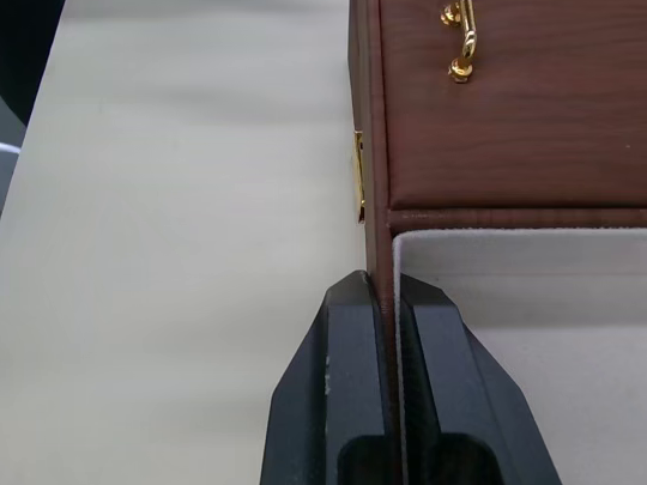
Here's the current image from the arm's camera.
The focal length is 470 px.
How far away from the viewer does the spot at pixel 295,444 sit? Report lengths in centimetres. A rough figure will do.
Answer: 6 centimetres or so.
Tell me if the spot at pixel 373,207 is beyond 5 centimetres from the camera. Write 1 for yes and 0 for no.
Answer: 1
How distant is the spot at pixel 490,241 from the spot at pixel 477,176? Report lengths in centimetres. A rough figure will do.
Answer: Roughly 2 centimetres in a straight line.
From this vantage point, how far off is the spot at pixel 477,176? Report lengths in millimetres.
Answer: Looks like 84 millimetres.
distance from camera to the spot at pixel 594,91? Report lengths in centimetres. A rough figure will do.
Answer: 10 centimetres or so.
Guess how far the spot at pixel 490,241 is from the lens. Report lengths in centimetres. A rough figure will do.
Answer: Its depth is about 10 centimetres.
